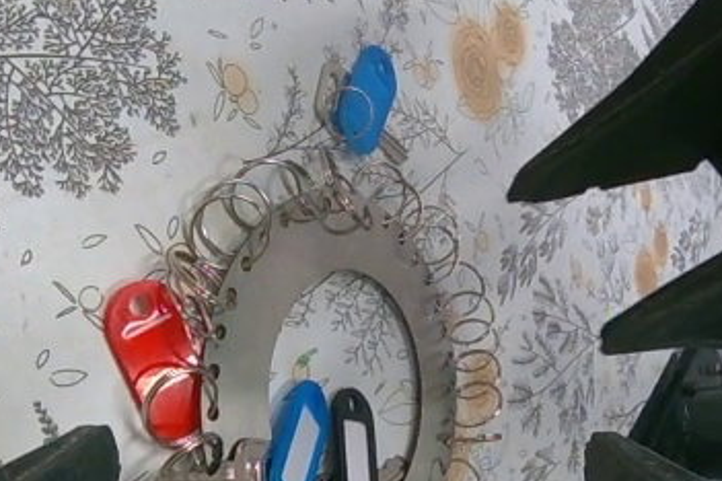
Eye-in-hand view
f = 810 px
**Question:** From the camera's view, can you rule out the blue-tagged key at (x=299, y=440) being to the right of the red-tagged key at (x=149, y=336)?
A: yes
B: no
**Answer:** B

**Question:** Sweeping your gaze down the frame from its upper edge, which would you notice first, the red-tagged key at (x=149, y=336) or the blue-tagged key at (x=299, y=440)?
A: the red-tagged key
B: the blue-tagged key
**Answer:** A

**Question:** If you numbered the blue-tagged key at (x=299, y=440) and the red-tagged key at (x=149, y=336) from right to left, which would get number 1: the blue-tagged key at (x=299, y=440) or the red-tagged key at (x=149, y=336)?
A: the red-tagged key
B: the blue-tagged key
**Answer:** B

